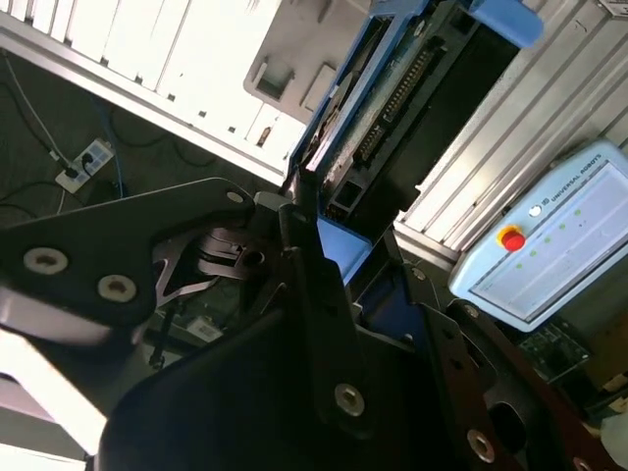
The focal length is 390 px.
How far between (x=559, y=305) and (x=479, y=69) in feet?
2.249

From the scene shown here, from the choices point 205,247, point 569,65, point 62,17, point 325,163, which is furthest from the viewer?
point 569,65

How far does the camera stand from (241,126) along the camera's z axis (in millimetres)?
495

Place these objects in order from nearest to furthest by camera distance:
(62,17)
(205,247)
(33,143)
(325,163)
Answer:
1. (205,247)
2. (325,163)
3. (62,17)
4. (33,143)

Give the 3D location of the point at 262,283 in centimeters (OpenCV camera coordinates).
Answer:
(-1.4, 1.4, 11.2)

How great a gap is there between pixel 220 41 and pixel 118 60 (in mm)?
120

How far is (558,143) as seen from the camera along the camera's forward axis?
1.760ft

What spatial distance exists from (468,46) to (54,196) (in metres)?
1.627

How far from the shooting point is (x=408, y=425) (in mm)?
73

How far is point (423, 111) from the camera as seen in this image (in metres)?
0.117

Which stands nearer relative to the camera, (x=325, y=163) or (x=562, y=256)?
(x=325, y=163)

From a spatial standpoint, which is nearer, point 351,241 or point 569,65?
point 351,241

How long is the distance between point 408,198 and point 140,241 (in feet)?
0.273

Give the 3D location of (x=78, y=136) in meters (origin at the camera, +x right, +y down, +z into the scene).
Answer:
(-0.789, -0.326, 1.300)

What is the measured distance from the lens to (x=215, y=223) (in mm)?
98

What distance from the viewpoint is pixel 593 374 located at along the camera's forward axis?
1933mm

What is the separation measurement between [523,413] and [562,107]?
545mm

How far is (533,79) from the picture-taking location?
1.598 feet

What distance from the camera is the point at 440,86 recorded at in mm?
113

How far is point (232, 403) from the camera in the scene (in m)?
0.062

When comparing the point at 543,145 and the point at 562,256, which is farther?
the point at 562,256

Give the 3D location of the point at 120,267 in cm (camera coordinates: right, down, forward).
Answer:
(-3.5, 0.6, 7.1)

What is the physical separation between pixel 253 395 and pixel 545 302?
719 millimetres
